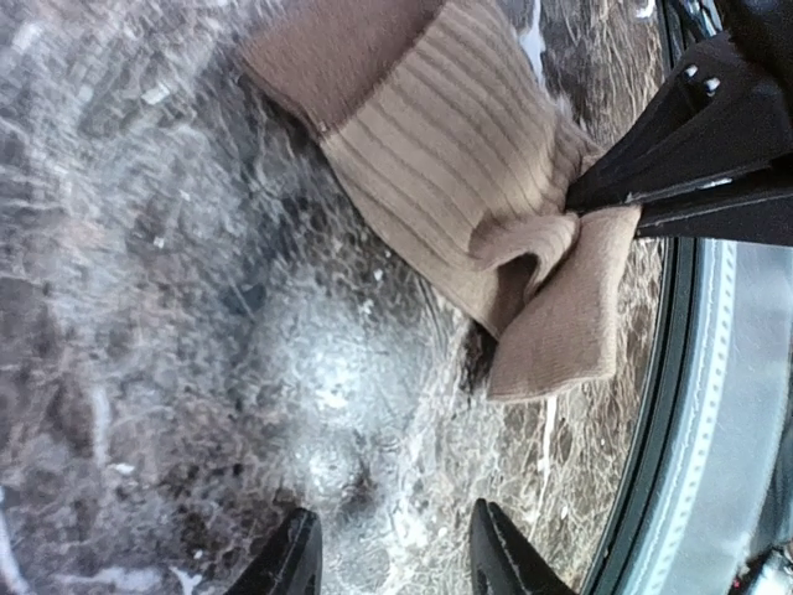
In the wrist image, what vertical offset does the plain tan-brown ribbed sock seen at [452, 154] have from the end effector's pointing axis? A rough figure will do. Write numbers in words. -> seventy-six millimetres up
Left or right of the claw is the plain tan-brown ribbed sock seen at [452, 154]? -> right
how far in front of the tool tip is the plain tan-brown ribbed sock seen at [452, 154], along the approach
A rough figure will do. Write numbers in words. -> fifty millimetres
